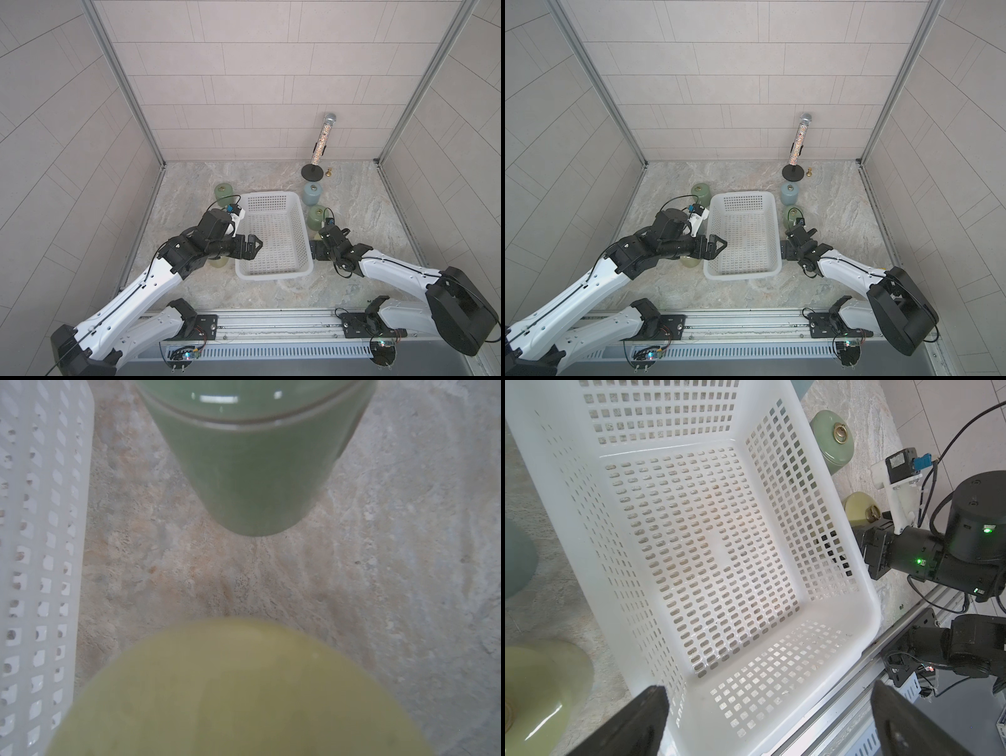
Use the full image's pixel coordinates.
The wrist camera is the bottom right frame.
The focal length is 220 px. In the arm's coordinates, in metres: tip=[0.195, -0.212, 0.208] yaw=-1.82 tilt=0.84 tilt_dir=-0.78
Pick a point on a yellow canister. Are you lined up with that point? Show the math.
Yellow canister: pixel (858, 507)
Spot straight below the gripper: (691, 645)
Gap right in the image ≈ 0.219 m
Gap up in the image ≈ 0.184 m
Image right, in the arm's axes = (cos(yaw), sin(yaw)) = (cos(-1.82), sin(-1.82)) = (-0.247, -0.969)
Image up, in the arm's axes = (-sin(yaw), cos(yaw)) = (0.969, -0.247)
Move = gap right · image right + gap up · image up = 0.219 · (-0.247, -0.969) + 0.184 · (0.969, -0.247) = (0.124, -0.258) m
New position = tip + move = (0.195, -0.212) + (0.124, -0.258) = (0.319, -0.470) m
Distance to move = √(0.124² + (-0.258)²) = 0.286 m
Lined up (within 0.02 m)? 0.286 ≥ 0.02, so no
